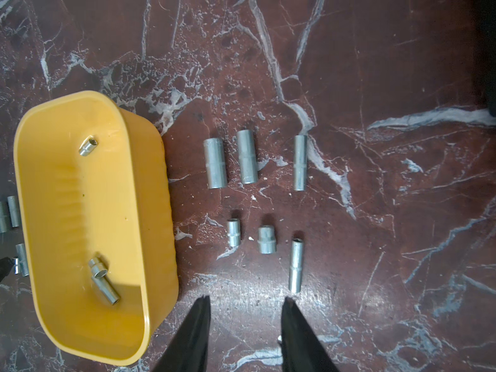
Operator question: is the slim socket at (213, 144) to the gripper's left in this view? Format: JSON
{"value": true}

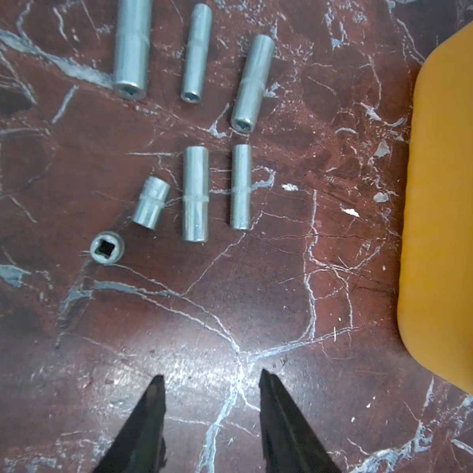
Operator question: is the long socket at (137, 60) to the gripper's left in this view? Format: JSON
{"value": true}

